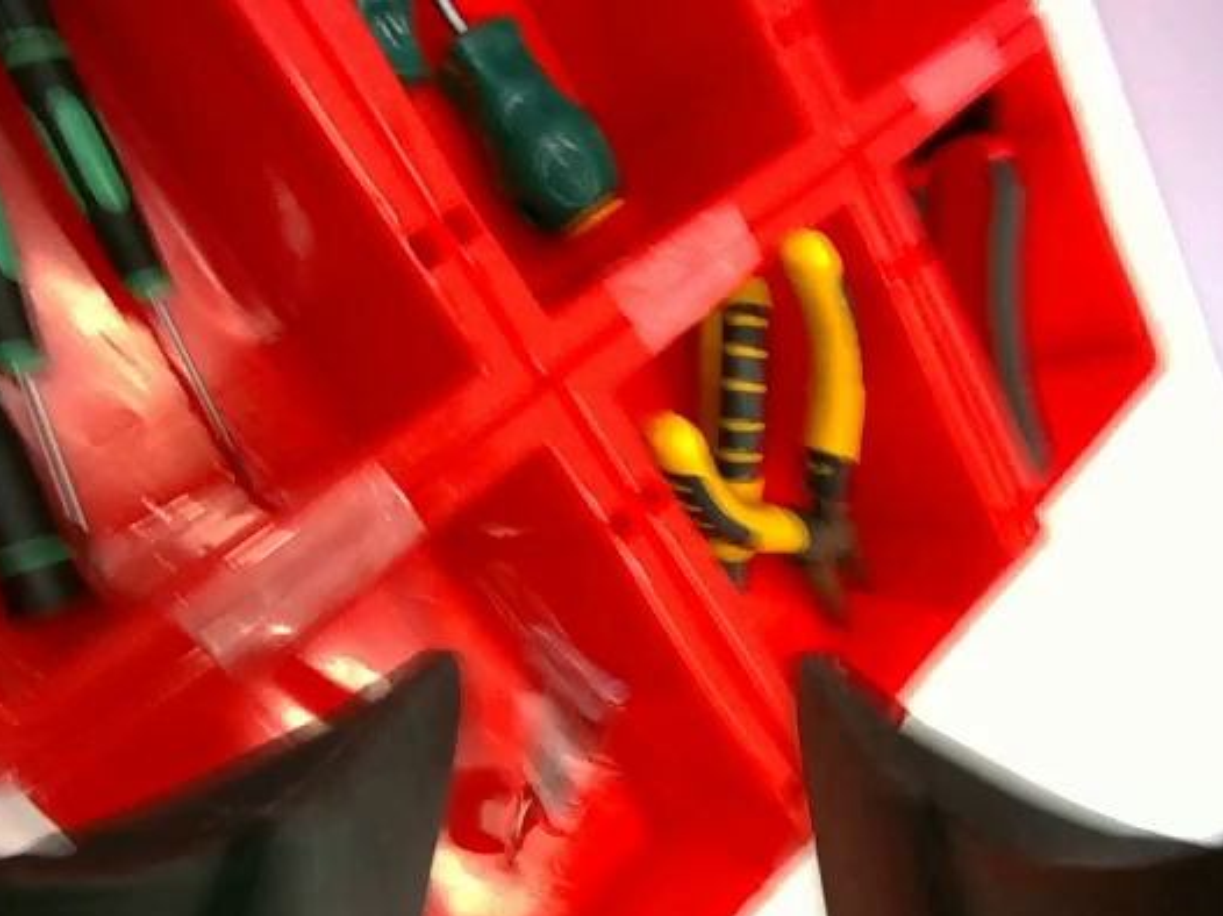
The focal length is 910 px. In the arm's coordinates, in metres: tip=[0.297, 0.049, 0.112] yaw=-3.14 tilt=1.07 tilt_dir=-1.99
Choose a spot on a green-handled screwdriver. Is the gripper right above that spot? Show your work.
Green-handled screwdriver: pixel (31, 563)
Spot straight below the gripper: (376, 647)
Error right in the image ≈ -0.079 m
Error up in the image ≈ 0.019 m
Image right, in the arm's axes = (cos(yaw), sin(yaw)) = (cos(-3.14), sin(-3.14)) = (-1.000, -0.002)
Image up, in the arm's axes = (-sin(yaw), cos(yaw)) = (0.002, -1.000)
Move = error right × image right + error up × image up = -0.079 × (-1.000, -0.002) + 0.019 × (0.002, -1.000) = (0.079, -0.019) m
Goal = tip + move = (0.297, 0.049) + (0.079, -0.019) = (0.376, 0.030) m
Distance to move = √(0.079² + (-0.019)²) = 0.081 m
Lined up (within 0.02 m)? 0.081 ≥ 0.02, so no
